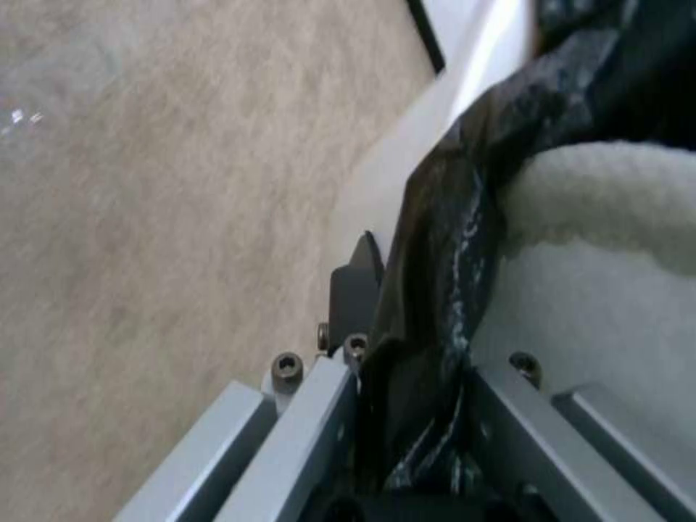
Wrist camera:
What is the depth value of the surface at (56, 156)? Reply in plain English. 12.9 inches from the camera.
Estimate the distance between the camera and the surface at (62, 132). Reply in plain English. Around 13.2 inches.
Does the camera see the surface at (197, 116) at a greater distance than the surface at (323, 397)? yes
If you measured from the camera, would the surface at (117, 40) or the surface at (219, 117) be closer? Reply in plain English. I'd say the surface at (117, 40).
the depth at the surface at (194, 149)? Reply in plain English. Around 17.6 inches.
